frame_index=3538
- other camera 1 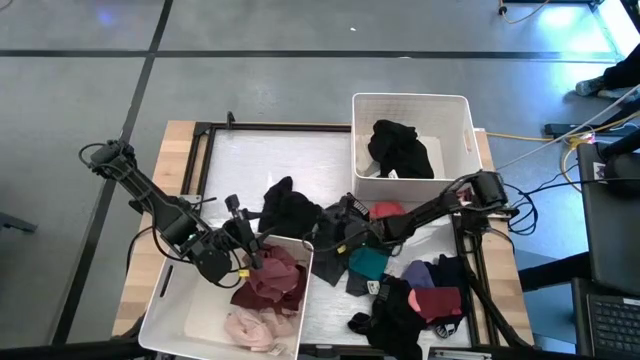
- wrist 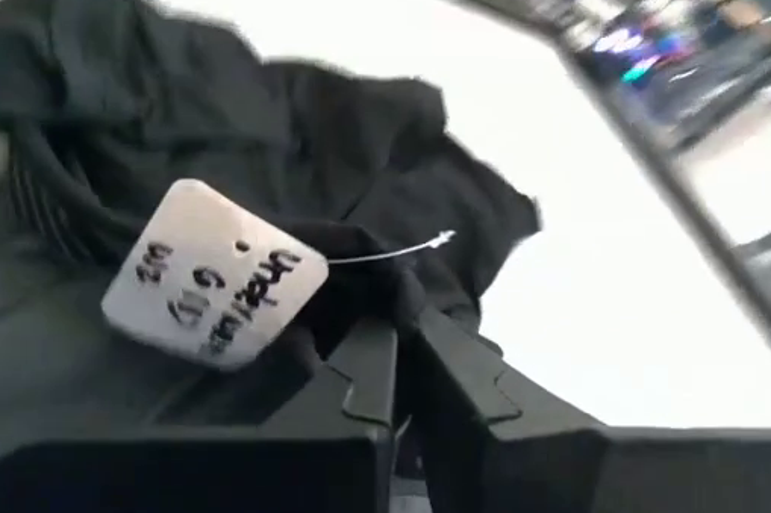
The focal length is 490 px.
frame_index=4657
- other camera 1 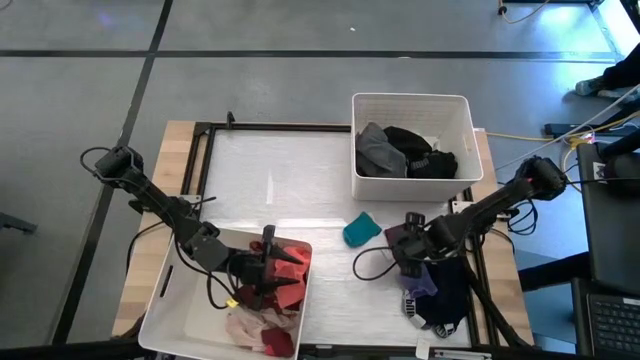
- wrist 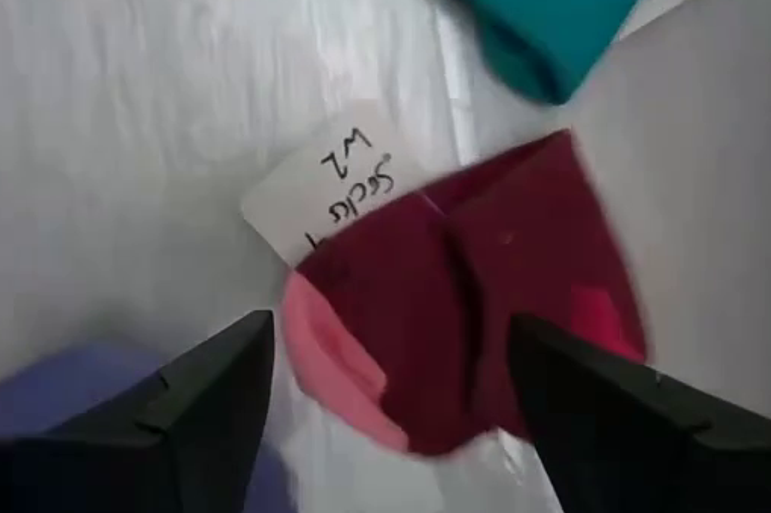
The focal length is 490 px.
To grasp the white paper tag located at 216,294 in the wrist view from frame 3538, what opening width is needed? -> 4.0 centimetres
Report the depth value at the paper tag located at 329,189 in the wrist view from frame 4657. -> 14.3 centimetres
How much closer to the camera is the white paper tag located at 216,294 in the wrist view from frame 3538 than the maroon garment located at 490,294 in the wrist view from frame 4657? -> 2.4 centimetres
